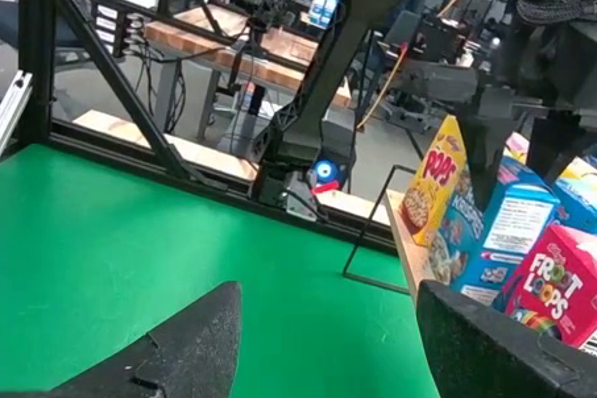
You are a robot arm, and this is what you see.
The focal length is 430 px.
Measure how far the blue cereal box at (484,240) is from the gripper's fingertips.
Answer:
The fingertips are 24.4 centimeters from the blue cereal box at (484,240).
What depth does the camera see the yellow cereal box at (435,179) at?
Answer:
That's 44.1 centimeters.
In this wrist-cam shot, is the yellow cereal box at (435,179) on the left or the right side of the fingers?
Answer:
Confirmed: right.
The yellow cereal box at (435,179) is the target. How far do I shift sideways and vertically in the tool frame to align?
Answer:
The sideways and vertical offset from the gripper's axis to the yellow cereal box at (435,179) is 13.0 centimeters right and 5.0 centimeters down.
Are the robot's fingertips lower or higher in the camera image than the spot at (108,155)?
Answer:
In the camera image, the robot's fingertips appear lower than the spot at (108,155).
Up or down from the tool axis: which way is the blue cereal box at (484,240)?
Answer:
In gripper coordinates, pointing straight at the blue cereal box at (484,240) requires the gripper to move down.
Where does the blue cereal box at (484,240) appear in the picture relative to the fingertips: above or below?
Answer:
In the picture, the blue cereal box at (484,240) is above the fingertips.
